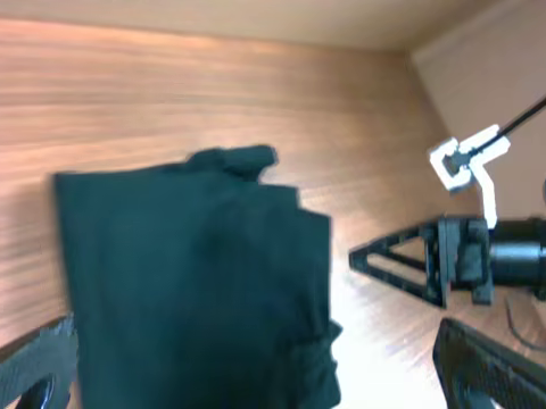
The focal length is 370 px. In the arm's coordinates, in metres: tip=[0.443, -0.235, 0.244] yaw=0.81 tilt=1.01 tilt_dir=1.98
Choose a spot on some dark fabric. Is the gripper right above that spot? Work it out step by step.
Dark fabric: pixel (196, 248)
Where the gripper would land: (89, 361)
Error right in the image ≈ 0.079 m
Error up in the image ≈ 0.106 m
Image right, in the arm's axes = (cos(yaw), sin(yaw)) = (cos(0.81), sin(0.81)) = (0.689, 0.724)
Image up, in the arm's axes = (-sin(yaw), cos(yaw)) = (-0.724, 0.689)
Move = error right · image right + error up · image up = 0.079 · (0.689, 0.724) + 0.106 · (-0.724, 0.689) = (-0.022, 0.130) m
Target = tip + move = (0.443, -0.235) + (-0.022, 0.130) = (0.421, -0.105) m
Length of the move = √((-0.022)² + 0.130²) = 0.132 m
Lined up (within 0.02 m)? 0.132 ≥ 0.02, so no
